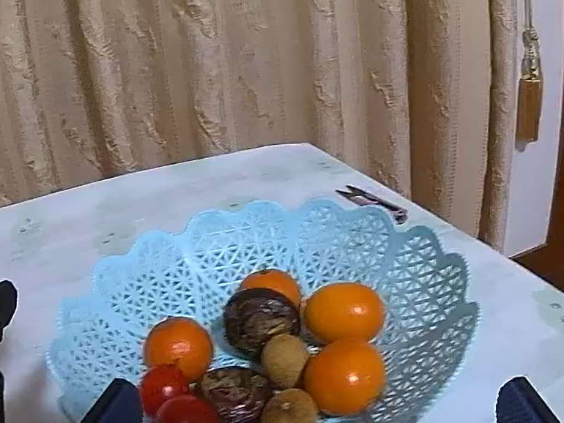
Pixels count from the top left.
Which direction, right or left, would a robot push the small brown fruit at (x=289, y=421) to get it to the light blue lattice basket at (x=187, y=272)? -> left
If the gripper picked up the light blue lattice basket at (x=187, y=272), would it bring it closer to the camera or farther from the camera to place it at the small orange at (x=346, y=375)? -> closer
the move from the small brown fruit at (x=289, y=421) to the small orange at (x=346, y=375) in camera left/right, up/down, forward/back? [cm] -> right 2.5, up 1.8 and forward 0.9
From what you can see, is the small orange at (x=346, y=375) too wide to fit between fingers opened to 6 cm? -> nope
